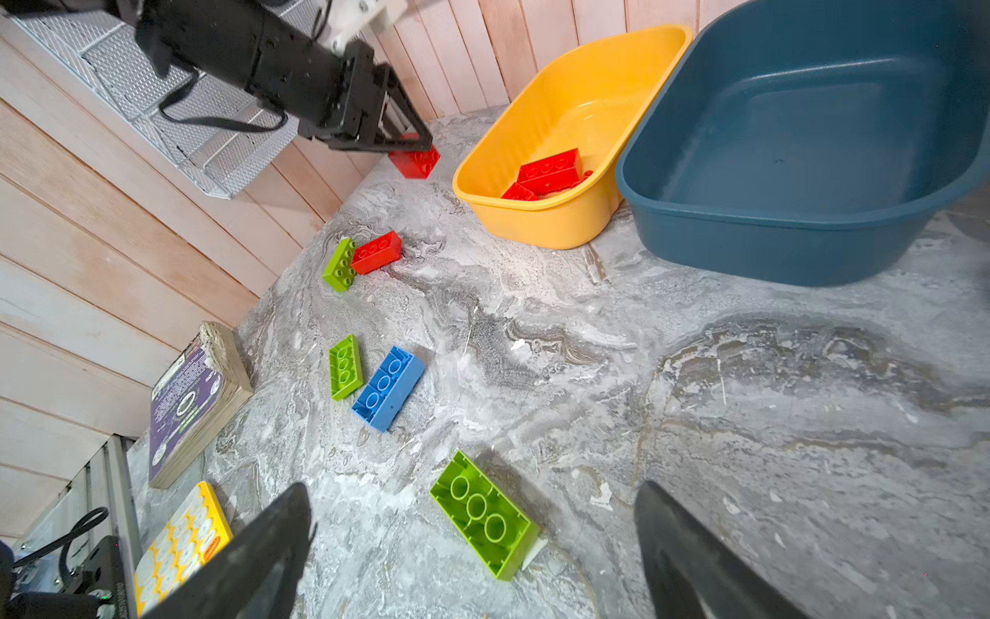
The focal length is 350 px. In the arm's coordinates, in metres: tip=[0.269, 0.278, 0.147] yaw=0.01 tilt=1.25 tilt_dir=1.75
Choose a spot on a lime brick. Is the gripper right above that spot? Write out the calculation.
Lime brick: at (481, 514)
Spot straight below the gripper: (593, 576)
Offset right in the picture ≈ -0.059 m
Offset up in the picture ≈ 0.031 m
Picture right, in the arm's axes = (cos(yaw), sin(yaw)) = (cos(0.01), sin(0.01)) = (1.000, 0.010)
Picture up, in the arm's axes = (-sin(yaw), cos(yaw)) = (-0.010, 1.000)
Move = offset right × picture right + offset up × picture up = -0.059 × (1.000, 0.010) + 0.031 × (-0.010, 1.000) = (-0.059, 0.030) m
Goal = tip + move = (0.269, 0.278) + (-0.059, 0.030) = (0.210, 0.308) m
Length of the move = √((-0.059)² + 0.030²) = 0.066 m
Lined up (within 0.02 m)? 0.066 ≥ 0.02, so no
